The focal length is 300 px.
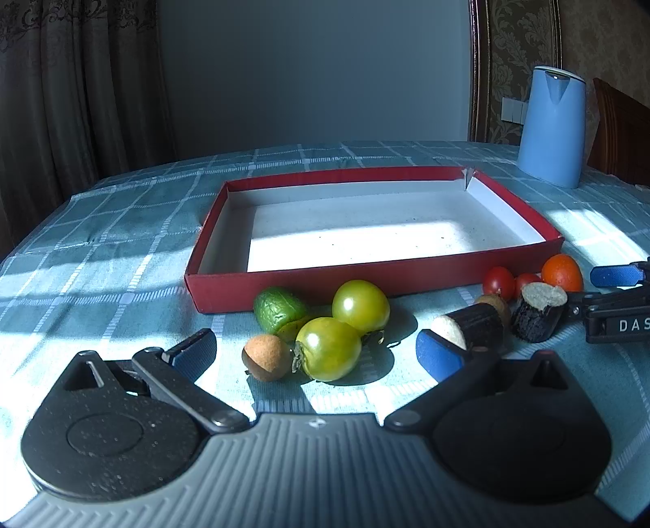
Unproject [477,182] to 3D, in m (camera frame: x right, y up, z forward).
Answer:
(0.205, 0.096, 0.341)

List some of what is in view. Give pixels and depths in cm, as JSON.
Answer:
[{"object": "green fruit", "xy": [278, 311], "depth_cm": 16.5}, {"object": "small brown round fruit", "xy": [266, 358], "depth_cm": 14.7}, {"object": "blue kettle", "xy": [553, 126], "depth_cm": 39.5}, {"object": "empty red box", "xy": [284, 280], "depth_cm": 18.5}]

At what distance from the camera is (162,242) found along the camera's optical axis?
288 millimetres

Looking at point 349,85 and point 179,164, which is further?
point 349,85

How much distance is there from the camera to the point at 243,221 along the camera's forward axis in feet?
1.03

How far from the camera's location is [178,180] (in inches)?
17.98

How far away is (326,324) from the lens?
0.495ft

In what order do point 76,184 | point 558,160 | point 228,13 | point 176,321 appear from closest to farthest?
point 176,321 → point 558,160 → point 76,184 → point 228,13

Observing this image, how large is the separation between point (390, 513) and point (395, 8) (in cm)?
124.1

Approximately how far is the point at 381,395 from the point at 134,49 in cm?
132.8

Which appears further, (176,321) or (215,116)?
(215,116)

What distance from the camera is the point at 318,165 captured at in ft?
1.56

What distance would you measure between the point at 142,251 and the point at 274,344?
0.21 metres

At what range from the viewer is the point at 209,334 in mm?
128

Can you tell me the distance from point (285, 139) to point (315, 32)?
45.3 cm

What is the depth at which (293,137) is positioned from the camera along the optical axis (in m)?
1.14

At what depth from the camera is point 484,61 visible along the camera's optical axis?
2.506 ft

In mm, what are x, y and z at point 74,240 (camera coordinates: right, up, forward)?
(-322, 23, 306)
